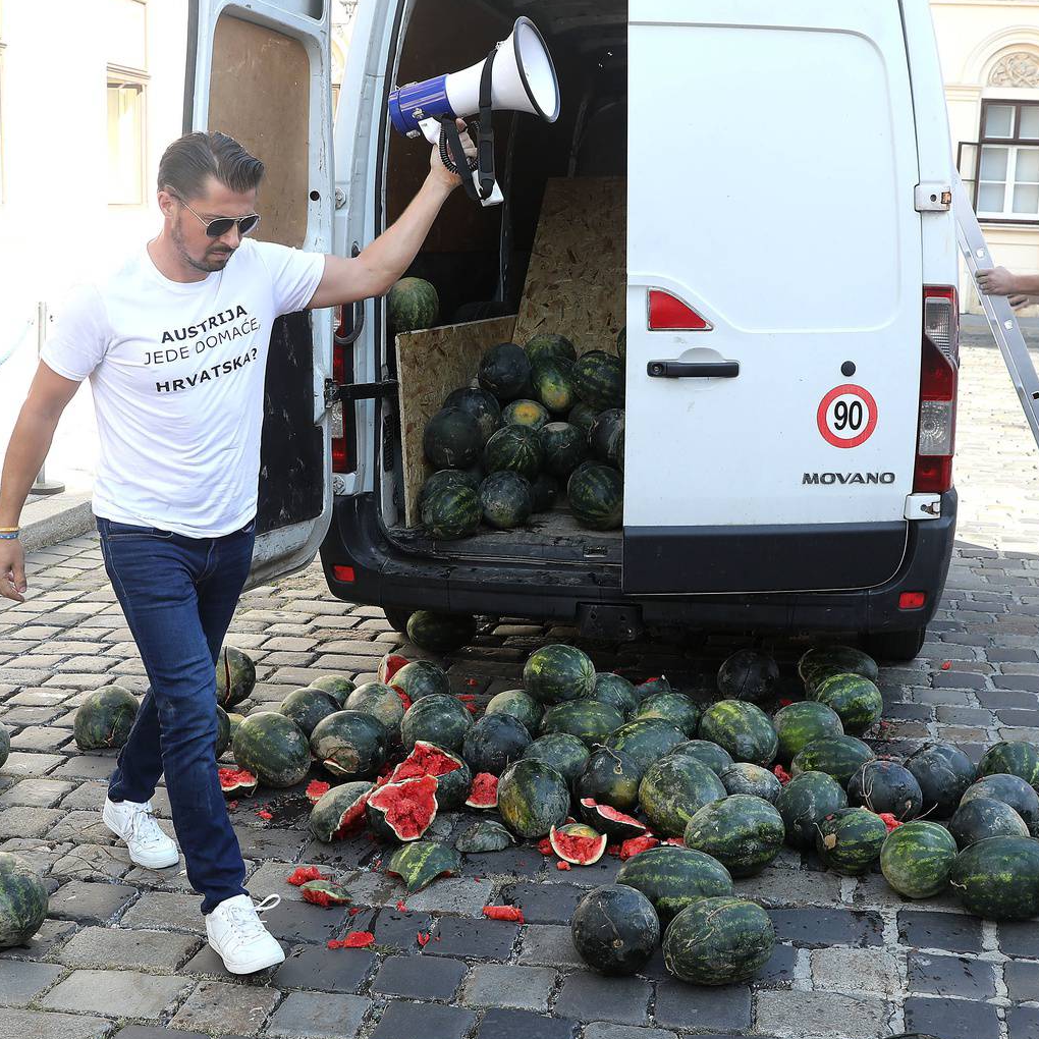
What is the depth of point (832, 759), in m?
4.97
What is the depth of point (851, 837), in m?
4.46
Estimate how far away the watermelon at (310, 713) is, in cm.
538.7
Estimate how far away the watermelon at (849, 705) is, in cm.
558.6
